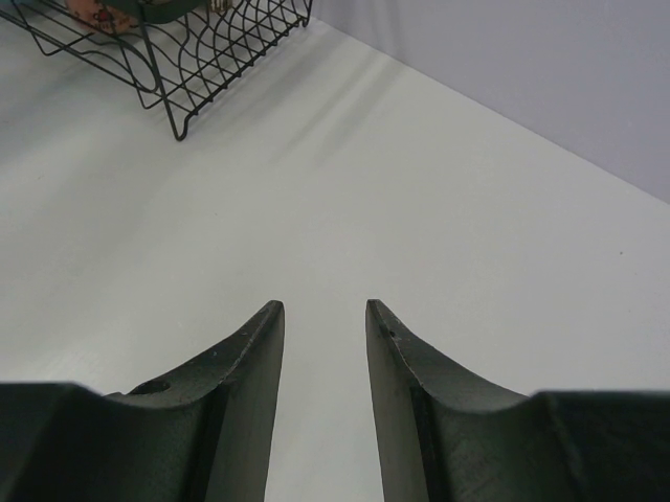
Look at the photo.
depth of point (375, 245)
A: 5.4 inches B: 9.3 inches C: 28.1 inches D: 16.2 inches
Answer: D
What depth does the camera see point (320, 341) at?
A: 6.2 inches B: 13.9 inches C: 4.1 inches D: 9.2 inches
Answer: B
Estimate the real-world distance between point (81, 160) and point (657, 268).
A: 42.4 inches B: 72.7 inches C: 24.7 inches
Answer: C
